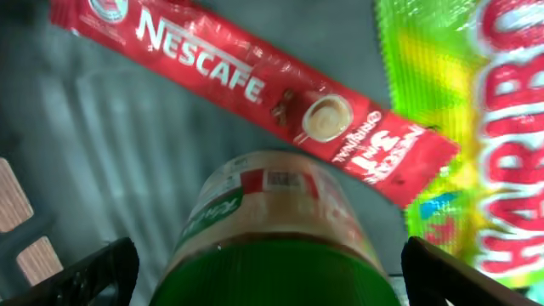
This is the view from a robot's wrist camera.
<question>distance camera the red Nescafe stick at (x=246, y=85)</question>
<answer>104 mm</answer>
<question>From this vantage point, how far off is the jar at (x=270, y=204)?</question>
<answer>74 mm</answer>
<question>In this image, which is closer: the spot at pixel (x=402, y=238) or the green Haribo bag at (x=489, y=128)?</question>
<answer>the green Haribo bag at (x=489, y=128)</answer>
